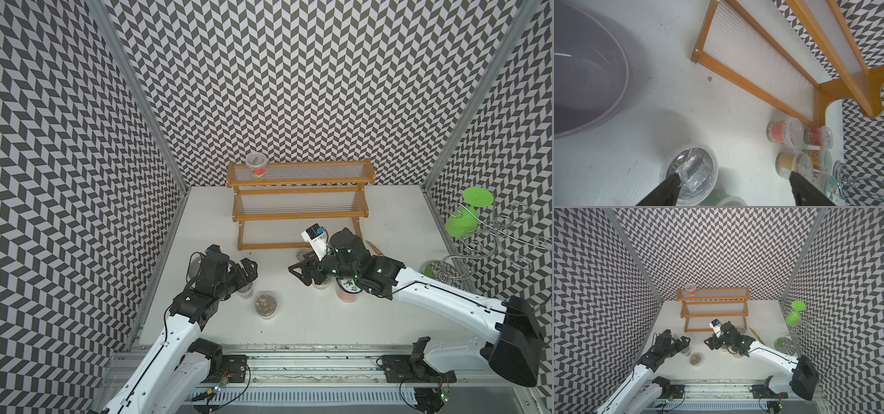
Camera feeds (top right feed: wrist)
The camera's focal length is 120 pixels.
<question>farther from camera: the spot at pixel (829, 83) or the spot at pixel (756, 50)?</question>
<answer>spot at pixel (829, 83)</answer>
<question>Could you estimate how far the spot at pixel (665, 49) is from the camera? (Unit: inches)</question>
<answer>8.4</answer>
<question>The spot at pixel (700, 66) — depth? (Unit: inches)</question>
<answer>9.7</answer>
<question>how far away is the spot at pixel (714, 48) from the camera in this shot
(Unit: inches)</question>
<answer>10.4</answer>
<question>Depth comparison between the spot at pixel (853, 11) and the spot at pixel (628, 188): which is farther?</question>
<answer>spot at pixel (853, 11)</answer>
